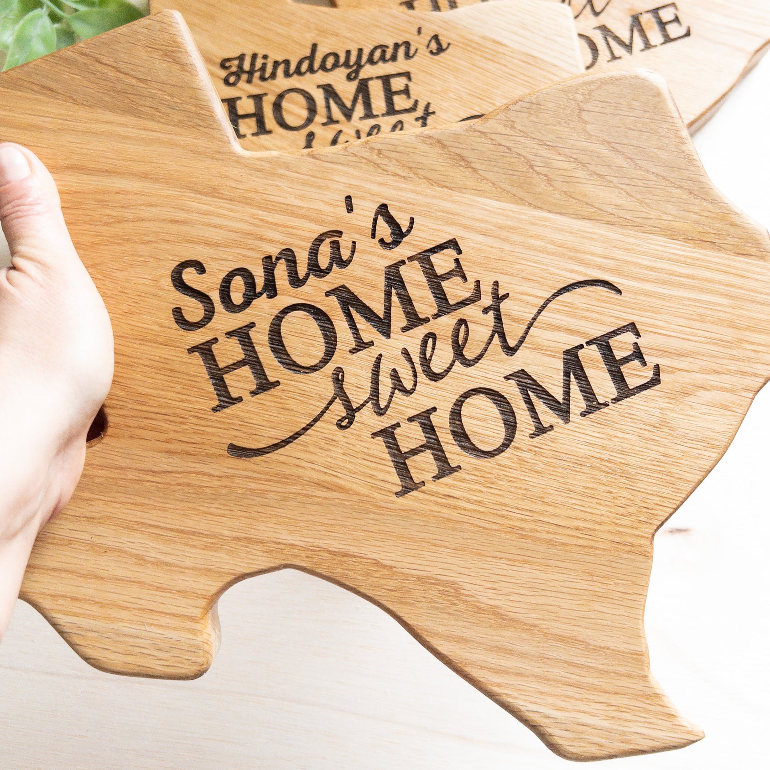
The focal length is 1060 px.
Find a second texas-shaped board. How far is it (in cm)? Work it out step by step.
Position in the image: (344, 49)
Endpoints: (150, 5), (581, 70)
Size in pixels = √((581 − 150)² + (70 − 5)²) = 436 px
Physical size ≈ 25.0 cm
Depth = focal length × physical size / size in pixels = 1060 × 25.0 / 436 = 60.8 cm
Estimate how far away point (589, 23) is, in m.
0.652
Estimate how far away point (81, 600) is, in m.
0.499
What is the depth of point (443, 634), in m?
0.493
